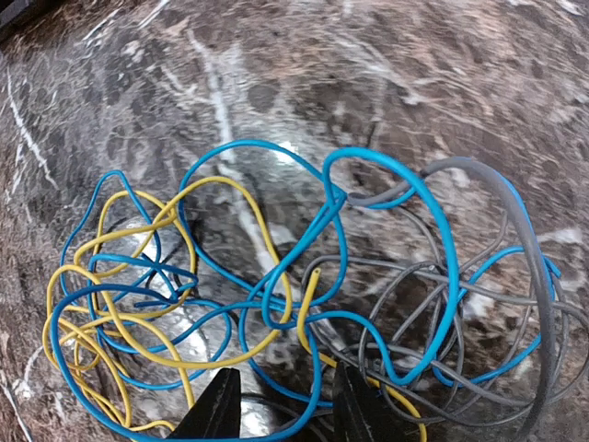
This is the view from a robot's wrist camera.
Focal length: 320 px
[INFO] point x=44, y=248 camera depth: 15.2 cm
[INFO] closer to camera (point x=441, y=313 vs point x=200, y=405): Point x=200, y=405
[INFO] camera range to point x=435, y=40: 10.9 cm
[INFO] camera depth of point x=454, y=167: 9.9 cm
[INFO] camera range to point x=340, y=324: 10.1 cm
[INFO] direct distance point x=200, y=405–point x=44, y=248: 15.3 cm
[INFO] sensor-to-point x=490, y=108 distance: 9.8 cm
